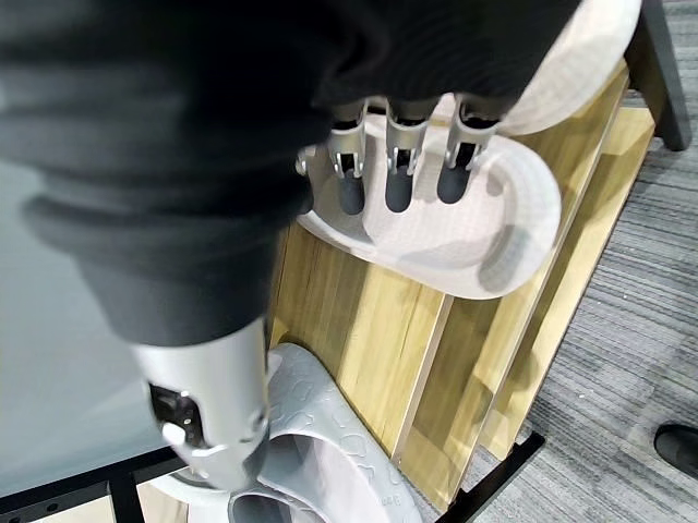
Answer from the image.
- Which is the closer of the two, the spot at (652,151) or the spot at (200,47)?
= spot at (200,47)
- Which is the closer of the two, the spot at (112,143) or the spot at (529,121)?
= spot at (112,143)
- Which is the closer of the two, the spot at (510,500) or the spot at (239,391)?
= spot at (239,391)
- How far is it from the spot at (514,454) over to the spot at (510,500) (inches)?
= 6.6
- what is distance of the spot at (514,454) to the camera
(in inches)
= 21.3
- How long would a straight line from the spot at (529,121) to the spot at (239,391) be (inches)?
= 7.3
